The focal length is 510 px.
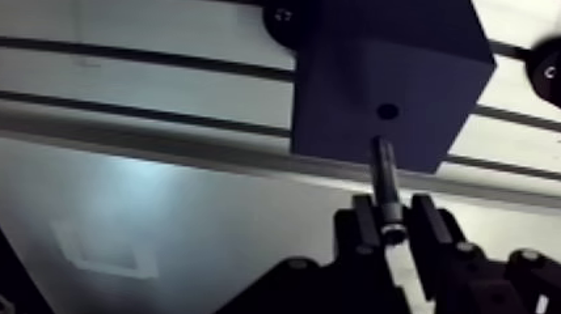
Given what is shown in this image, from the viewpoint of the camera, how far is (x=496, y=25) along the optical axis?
253mm

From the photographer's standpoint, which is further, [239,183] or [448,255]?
[239,183]

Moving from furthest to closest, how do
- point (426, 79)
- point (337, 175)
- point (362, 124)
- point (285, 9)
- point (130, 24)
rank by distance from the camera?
point (337, 175) → point (130, 24) → point (285, 9) → point (362, 124) → point (426, 79)

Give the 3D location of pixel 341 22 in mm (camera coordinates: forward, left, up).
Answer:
(190, -23, 52)

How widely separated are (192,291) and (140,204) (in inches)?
6.34

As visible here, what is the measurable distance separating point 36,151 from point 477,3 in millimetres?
312

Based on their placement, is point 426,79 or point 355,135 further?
point 355,135

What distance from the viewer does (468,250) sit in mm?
132

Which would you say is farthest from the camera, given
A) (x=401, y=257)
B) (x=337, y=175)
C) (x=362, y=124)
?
(x=401, y=257)

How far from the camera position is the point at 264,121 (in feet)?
1.067

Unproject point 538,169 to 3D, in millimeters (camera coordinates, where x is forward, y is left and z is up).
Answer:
(347, -195, -9)

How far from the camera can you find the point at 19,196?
39.5 cm

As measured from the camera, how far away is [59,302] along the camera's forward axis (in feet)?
1.912

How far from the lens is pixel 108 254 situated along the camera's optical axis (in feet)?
1.517

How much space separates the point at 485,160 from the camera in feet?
1.111

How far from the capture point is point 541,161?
1.100ft

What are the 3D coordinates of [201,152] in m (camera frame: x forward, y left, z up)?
(0.346, 0.055, 0.003)

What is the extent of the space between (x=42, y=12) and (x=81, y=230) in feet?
0.753

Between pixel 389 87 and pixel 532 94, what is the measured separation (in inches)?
5.57

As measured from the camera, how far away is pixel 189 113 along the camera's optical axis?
324 mm

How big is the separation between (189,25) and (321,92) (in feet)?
0.337

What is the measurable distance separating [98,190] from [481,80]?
0.296 meters

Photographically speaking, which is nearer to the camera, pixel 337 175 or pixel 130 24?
pixel 130 24
